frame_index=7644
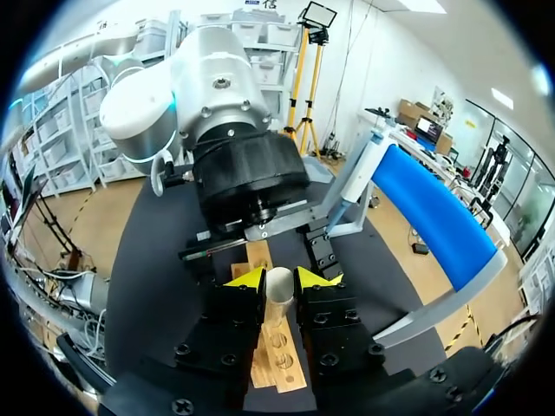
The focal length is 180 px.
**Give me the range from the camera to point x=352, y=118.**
Approx. 244 centimeters

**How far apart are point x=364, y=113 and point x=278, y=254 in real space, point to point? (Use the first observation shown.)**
Approx. 230 centimeters

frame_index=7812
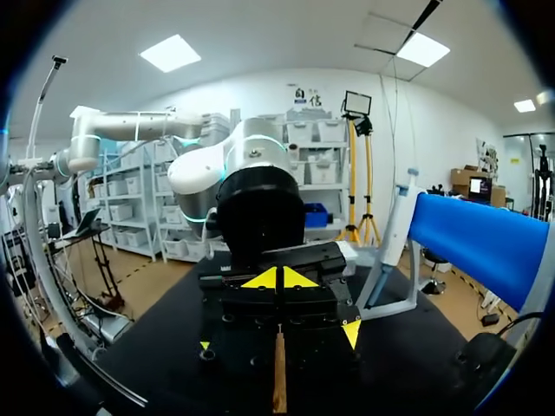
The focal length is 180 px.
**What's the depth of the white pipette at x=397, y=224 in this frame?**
Approx. 22 centimeters

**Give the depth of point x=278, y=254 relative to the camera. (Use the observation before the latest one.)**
Approx. 38 centimeters

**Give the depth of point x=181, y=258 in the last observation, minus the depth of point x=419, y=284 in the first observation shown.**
93 centimeters

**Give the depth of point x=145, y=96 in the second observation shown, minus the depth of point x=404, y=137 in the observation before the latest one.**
61 centimeters

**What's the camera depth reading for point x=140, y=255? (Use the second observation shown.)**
Approx. 217 centimeters

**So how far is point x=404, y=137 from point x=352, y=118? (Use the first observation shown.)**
Approx. 113 centimeters

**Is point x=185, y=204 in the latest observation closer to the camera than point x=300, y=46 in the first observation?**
Yes

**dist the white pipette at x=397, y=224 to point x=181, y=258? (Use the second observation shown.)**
Approx. 241 centimeters

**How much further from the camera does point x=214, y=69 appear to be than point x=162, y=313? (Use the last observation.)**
Approx. 162 centimeters

